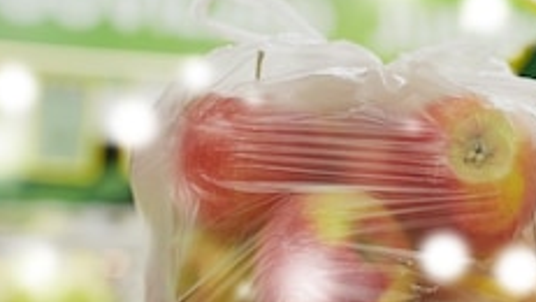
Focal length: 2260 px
Measured point to point, the apple in bag at <472, 175> and the transparent plastic bag at <344, 184> are 6.4 cm apart.
The distance from the camera to the transparent plastic bag at <344, 184> is 110.1 cm.
The distance between the lens and the apple in bag at <472, 175> is 111.5 cm.
The estimated depth of the spot at <455, 161> from the camera is 111.3 cm.
Looking through the camera, the spot at <370, 147> is about 110.5 cm away.
The distance between the lens and the spot at <448, 94> is 113.5 cm.
